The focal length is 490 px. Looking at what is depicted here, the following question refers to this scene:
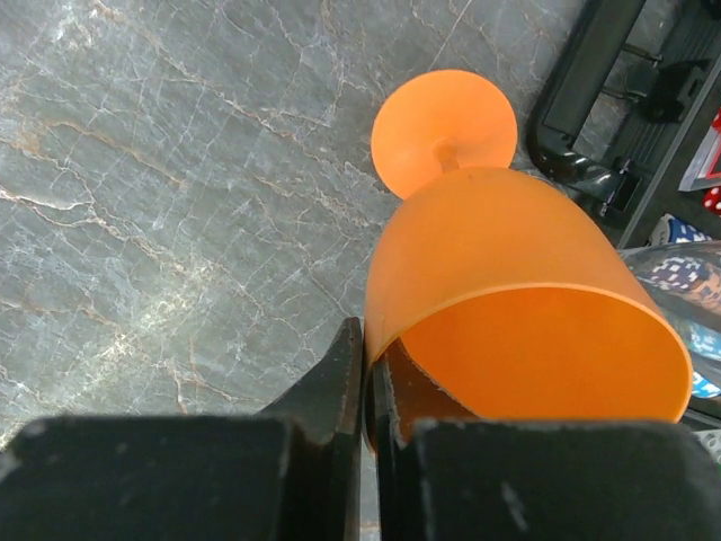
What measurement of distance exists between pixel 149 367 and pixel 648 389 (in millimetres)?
245

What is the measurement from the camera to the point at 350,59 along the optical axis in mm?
250

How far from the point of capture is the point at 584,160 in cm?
26.5

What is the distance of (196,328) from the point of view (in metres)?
0.273

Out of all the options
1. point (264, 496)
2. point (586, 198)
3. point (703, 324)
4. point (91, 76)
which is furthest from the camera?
point (586, 198)

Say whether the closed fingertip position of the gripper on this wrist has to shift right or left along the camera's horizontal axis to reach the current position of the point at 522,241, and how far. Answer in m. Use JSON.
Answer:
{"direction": "right", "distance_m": 0.034}

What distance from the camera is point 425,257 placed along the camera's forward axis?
119mm

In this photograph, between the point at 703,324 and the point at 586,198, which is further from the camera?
the point at 586,198

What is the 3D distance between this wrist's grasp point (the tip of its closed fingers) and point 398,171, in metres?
0.124

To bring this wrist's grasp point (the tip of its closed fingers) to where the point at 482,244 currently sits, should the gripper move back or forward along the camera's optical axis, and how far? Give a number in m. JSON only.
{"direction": "back", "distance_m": 0.037}

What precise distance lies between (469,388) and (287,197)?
6.07 inches

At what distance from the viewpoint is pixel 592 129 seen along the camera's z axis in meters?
0.279

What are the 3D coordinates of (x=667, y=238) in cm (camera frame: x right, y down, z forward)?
(16.8, -1.8, 26.0)

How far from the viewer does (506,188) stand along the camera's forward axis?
0.133 m

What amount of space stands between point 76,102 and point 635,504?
26.3 centimetres

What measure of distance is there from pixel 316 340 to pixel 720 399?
0.869ft

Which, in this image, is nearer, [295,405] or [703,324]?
[295,405]

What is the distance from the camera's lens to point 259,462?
33mm

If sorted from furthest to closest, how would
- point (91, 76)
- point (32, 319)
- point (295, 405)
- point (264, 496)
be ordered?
1. point (32, 319)
2. point (91, 76)
3. point (295, 405)
4. point (264, 496)

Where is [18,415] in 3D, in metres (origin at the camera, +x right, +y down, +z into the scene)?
(-0.184, 0.078, 0.265)

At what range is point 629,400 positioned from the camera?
128mm

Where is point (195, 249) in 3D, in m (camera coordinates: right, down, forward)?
(-0.087, -0.011, 0.260)

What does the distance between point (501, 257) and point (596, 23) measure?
0.221 metres

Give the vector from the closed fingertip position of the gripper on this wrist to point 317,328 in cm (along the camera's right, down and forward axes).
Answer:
(-2.8, 1.7, 14.2)

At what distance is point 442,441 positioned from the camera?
0.033 m

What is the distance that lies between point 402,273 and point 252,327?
0.178 meters
